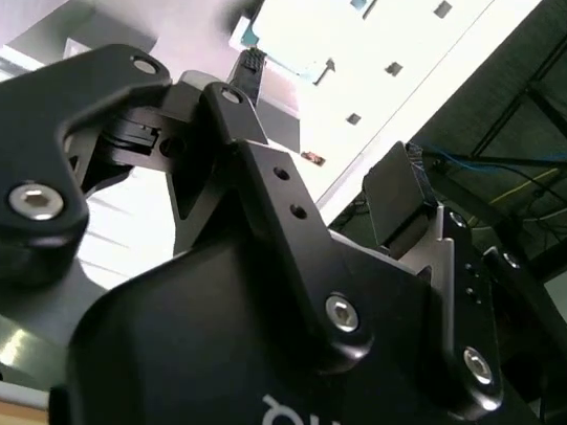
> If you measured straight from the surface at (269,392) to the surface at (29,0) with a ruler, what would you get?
Estimated: 15.6 cm.
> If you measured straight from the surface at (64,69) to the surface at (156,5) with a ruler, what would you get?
Estimated: 15.2 cm.
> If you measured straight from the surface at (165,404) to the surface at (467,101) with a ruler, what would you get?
Estimated: 122.4 cm.
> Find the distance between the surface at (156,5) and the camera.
That's 21.7 cm.
